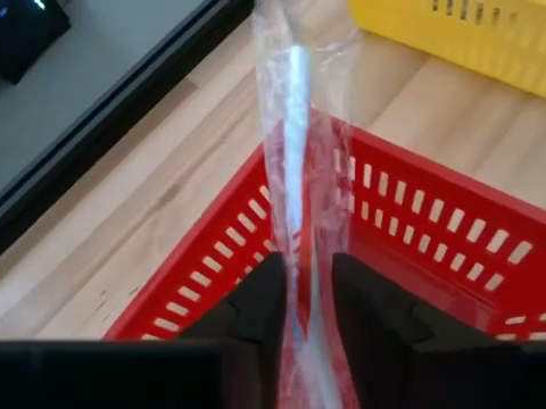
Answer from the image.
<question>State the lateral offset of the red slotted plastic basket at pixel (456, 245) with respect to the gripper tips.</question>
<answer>Right by 5.5 centimetres</answer>
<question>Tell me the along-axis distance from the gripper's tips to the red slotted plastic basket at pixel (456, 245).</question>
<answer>2.3 centimetres</answer>
